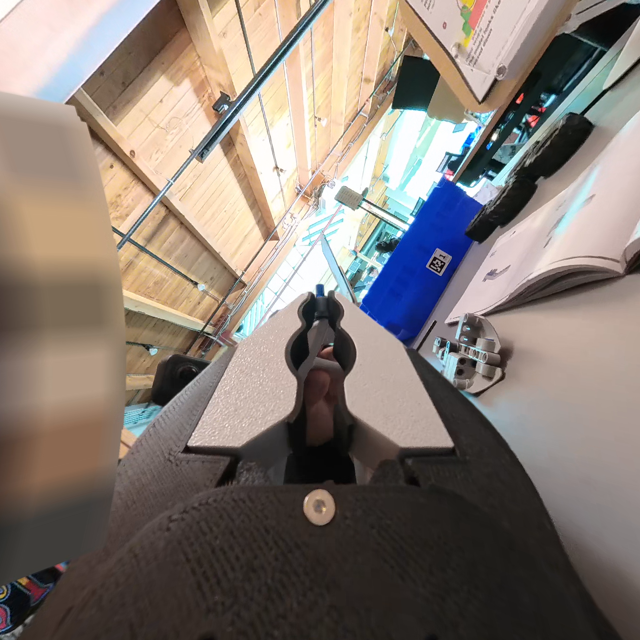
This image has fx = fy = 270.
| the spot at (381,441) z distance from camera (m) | 0.065 |
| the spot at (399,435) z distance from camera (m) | 0.066 |
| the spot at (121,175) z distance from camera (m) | 2.588 |
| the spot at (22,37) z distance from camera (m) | 1.232 |
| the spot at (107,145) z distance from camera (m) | 2.332 |
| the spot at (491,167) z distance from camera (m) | 2.005 |
